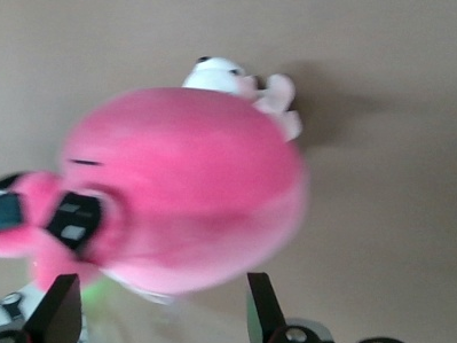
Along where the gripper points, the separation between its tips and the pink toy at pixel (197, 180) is 11.5 cm.
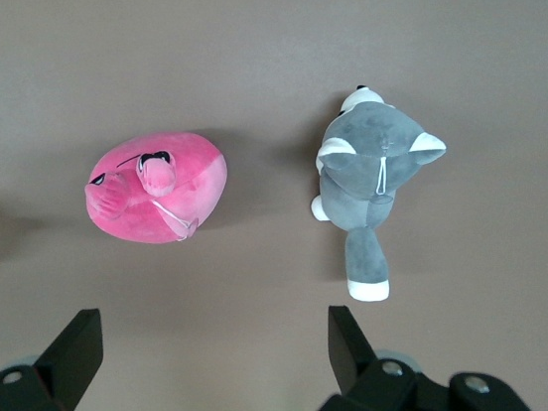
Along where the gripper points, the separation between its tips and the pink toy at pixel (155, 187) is 24.3 cm.
